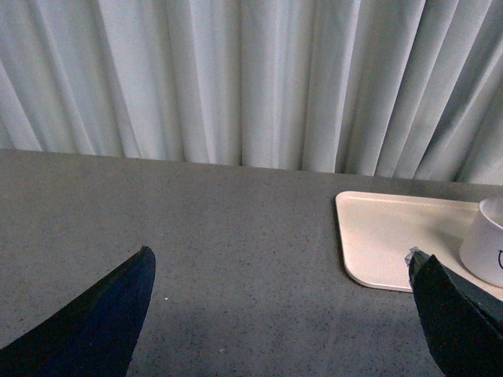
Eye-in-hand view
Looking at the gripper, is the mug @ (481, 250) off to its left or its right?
Right

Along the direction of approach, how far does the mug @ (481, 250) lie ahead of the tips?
21.7 cm

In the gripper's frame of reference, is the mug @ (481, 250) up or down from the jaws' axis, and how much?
Down by 18.3 cm

